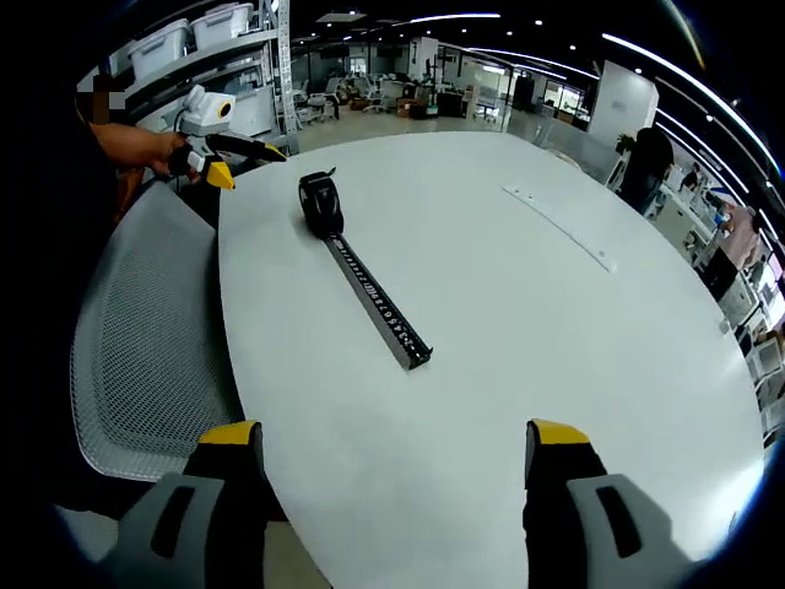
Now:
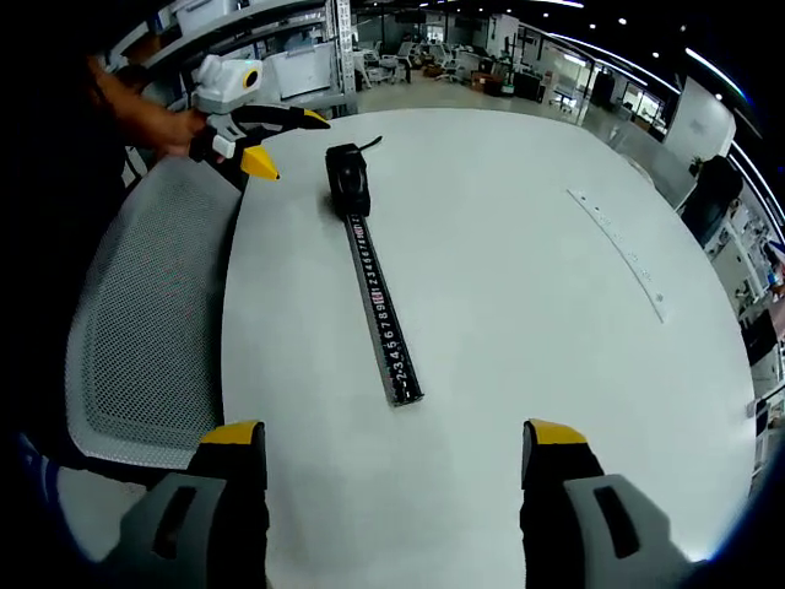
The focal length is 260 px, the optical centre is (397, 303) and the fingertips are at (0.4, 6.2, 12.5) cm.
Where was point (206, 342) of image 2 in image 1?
[210, 355]
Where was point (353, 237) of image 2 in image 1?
[336, 249]
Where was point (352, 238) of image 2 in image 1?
[335, 251]
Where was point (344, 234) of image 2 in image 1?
[326, 250]
